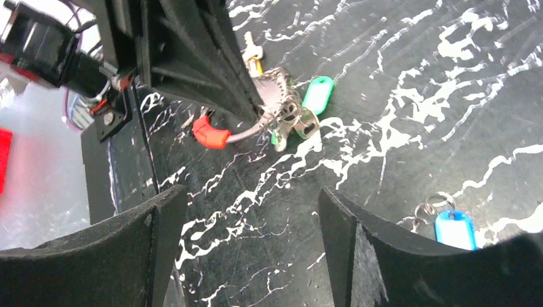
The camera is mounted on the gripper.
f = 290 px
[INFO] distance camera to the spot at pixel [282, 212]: 10.2 inches
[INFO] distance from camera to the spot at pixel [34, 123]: 22.9 inches
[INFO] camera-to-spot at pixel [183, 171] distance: 13.1 inches
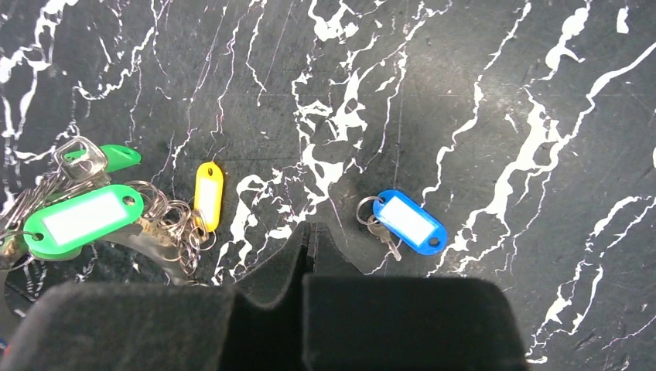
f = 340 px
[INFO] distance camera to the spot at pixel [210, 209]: 8.9 inches
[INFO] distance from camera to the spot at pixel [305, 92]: 7.8 inches
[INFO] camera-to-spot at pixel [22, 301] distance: 12.0 inches
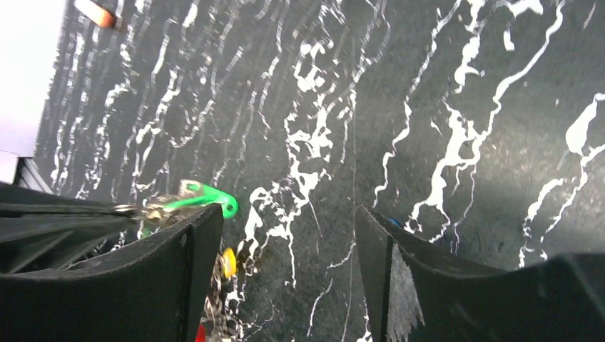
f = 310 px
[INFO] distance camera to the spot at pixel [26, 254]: 7.7 inches
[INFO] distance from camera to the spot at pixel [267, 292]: 10.6 inches
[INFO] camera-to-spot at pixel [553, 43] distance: 6.7 inches
